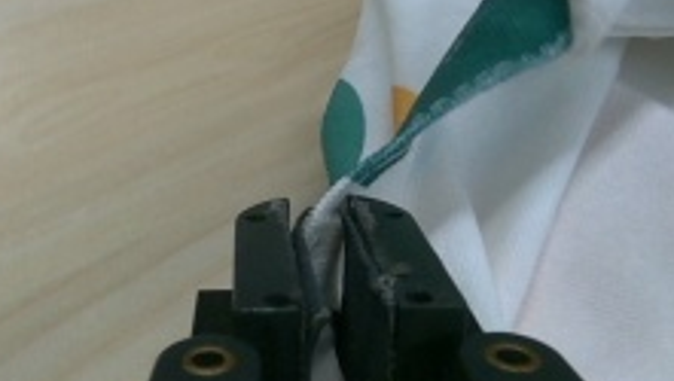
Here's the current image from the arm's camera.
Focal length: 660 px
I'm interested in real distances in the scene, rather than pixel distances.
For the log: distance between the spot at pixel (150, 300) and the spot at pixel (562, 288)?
10.7 centimetres
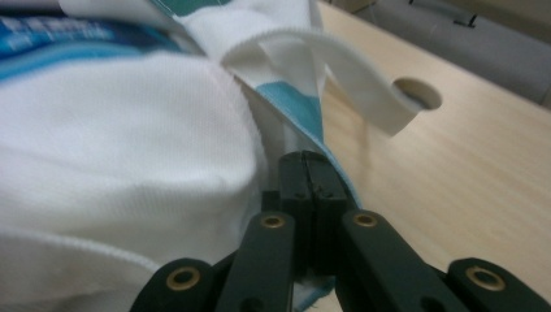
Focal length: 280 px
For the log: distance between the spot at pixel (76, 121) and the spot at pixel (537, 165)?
33.7 centimetres
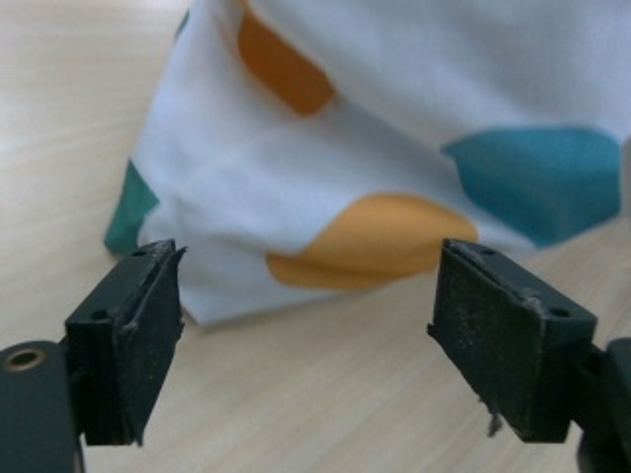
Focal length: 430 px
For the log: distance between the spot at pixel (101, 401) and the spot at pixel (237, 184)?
12.9 centimetres
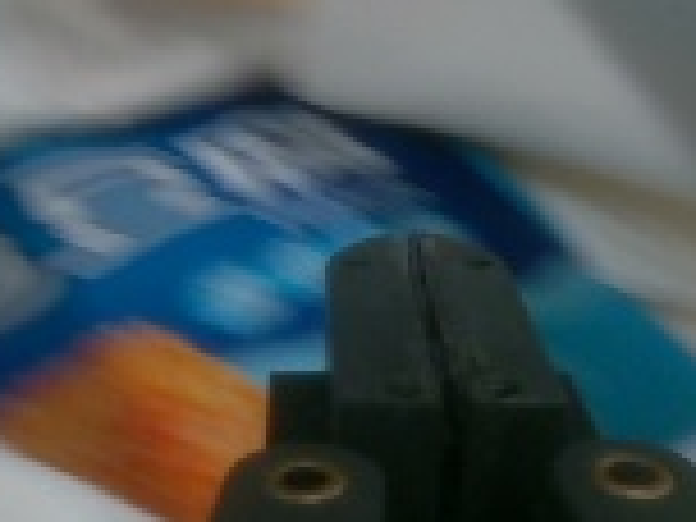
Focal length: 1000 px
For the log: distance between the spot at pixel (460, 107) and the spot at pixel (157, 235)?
7.6 centimetres
